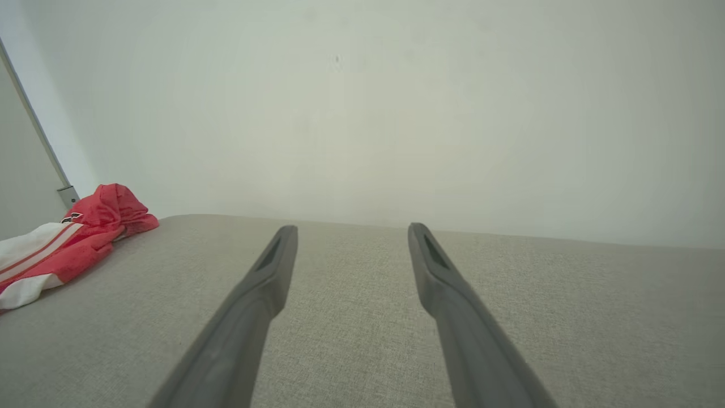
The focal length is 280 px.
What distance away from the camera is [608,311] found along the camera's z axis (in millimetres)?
215

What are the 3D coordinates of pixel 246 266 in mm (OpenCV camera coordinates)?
(-141, 46, 324)

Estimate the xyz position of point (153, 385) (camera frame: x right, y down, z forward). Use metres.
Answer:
(-0.156, 0.116, 0.194)

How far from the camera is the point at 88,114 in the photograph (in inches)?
30.43

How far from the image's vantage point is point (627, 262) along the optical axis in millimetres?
274

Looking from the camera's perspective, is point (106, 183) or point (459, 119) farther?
point (106, 183)

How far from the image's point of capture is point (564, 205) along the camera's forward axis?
0.45m

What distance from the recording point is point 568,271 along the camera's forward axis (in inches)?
10.53

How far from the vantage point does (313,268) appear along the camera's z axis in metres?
0.31

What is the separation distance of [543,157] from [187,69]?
73.2 centimetres

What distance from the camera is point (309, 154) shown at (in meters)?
0.57

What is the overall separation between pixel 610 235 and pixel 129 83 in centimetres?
108.9

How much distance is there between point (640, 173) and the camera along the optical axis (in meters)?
0.39

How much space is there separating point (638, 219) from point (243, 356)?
0.58 metres

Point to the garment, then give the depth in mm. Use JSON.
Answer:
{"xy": [68, 237], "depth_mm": 386}

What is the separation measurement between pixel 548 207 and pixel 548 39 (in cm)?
24.8

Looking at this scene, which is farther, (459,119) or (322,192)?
(322,192)

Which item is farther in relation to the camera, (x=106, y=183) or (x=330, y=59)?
(x=106, y=183)
